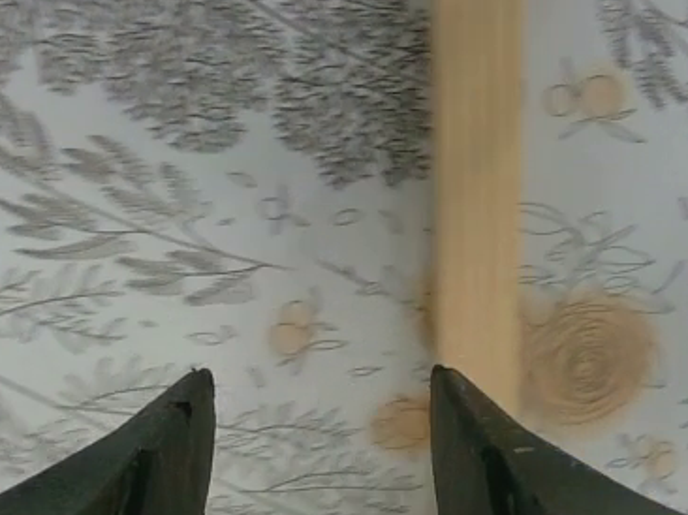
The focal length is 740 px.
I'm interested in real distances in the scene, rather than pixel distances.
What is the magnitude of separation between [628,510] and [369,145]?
13.0cm

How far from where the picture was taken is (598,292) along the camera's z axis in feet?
0.706

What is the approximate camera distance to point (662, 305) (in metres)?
0.219

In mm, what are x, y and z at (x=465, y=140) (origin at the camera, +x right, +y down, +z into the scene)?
(29, -28, 181)

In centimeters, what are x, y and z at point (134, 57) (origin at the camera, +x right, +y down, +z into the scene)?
(-5.1, -4.9, 18.0)

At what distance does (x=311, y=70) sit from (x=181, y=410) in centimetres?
10.1

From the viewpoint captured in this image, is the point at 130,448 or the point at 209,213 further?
the point at 209,213

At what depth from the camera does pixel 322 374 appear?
20.8cm

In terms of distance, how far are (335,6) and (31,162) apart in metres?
0.085

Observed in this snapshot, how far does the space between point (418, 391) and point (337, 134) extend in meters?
0.078

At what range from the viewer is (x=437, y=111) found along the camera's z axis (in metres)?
0.181

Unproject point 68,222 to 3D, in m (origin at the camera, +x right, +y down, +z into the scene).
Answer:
(-0.070, -0.009, 0.187)

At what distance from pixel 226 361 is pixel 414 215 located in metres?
0.065

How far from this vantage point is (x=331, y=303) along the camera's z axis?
0.667 feet

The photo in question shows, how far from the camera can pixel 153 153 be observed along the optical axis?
0.612 feet

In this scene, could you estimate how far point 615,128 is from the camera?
0.204 metres

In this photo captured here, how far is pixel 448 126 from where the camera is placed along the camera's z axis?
18.0 centimetres

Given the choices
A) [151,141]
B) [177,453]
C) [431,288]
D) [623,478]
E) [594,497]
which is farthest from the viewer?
[623,478]

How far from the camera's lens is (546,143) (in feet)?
0.662

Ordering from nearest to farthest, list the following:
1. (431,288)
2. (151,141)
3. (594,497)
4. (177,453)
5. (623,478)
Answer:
(594,497) → (177,453) → (151,141) → (431,288) → (623,478)

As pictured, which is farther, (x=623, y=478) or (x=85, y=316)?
(x=623, y=478)

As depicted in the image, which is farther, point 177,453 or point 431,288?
point 431,288

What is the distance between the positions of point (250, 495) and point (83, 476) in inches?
5.16
